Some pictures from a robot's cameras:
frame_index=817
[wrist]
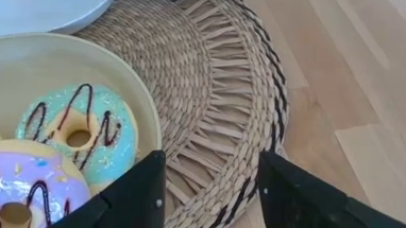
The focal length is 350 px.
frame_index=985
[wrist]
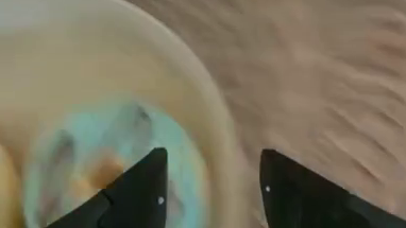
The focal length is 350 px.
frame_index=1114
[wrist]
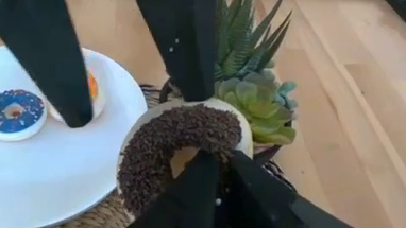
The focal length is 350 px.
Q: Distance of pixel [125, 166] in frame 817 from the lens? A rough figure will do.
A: about 225 mm
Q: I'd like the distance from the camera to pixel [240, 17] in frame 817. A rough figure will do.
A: about 353 mm
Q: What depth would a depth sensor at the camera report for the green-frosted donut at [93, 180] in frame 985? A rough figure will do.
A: about 150 mm
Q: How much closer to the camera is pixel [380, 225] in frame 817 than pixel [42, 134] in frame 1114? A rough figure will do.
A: 221 mm
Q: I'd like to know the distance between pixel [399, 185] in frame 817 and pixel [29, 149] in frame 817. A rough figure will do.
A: about 269 mm
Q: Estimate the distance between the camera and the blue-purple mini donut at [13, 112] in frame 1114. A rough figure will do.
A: about 281 mm
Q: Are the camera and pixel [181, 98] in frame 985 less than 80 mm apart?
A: no
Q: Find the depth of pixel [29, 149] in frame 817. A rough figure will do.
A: about 180 mm
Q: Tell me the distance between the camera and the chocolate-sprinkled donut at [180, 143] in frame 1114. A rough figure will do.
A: about 107 mm
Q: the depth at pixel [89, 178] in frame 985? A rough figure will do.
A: about 149 mm
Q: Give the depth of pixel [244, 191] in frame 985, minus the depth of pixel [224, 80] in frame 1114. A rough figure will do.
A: -75 mm
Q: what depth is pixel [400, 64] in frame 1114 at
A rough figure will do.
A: about 458 mm
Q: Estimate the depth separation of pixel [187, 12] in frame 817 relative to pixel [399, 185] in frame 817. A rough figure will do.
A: about 68 mm
